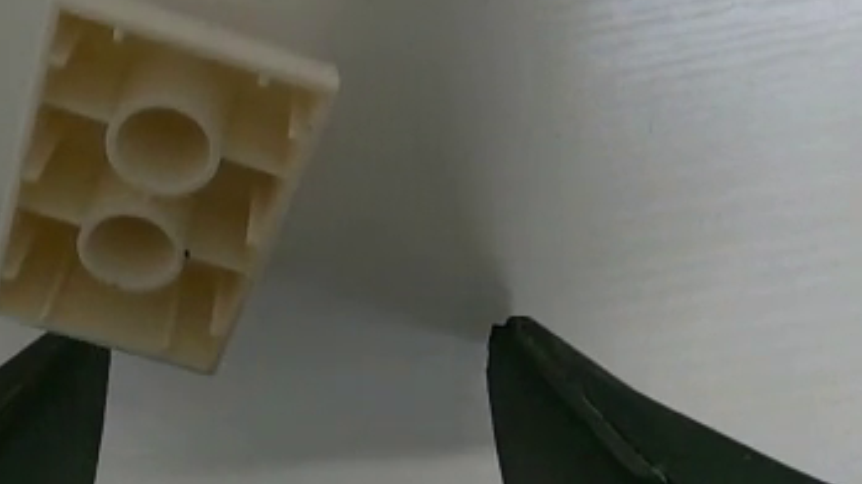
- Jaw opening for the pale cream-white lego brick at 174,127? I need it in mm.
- 31 mm.
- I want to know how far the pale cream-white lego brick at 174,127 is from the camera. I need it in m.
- 0.110 m.
